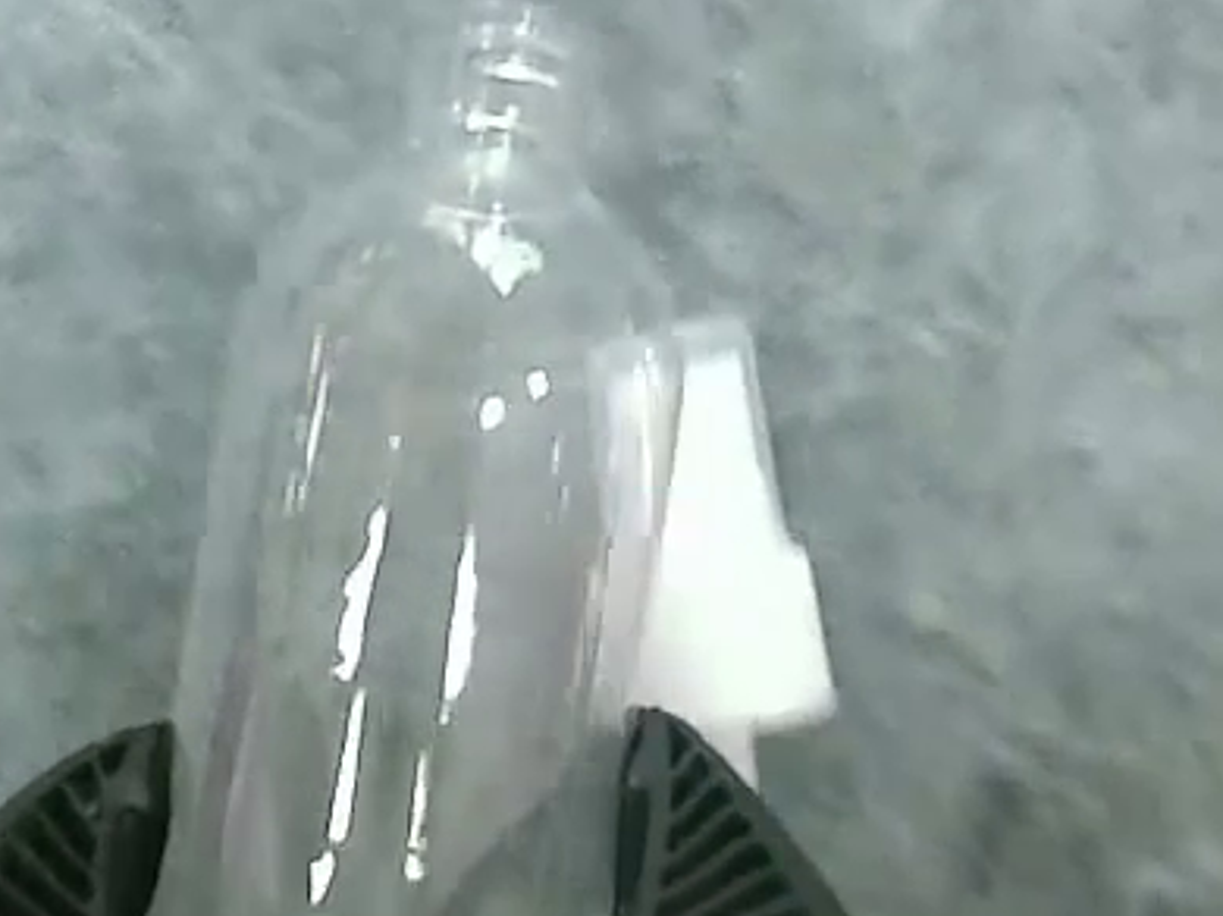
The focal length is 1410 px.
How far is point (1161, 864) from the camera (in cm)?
16.9
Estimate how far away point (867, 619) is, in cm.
16.9
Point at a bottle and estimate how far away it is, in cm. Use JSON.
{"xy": [368, 898], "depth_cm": 14.1}
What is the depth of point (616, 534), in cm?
15.0
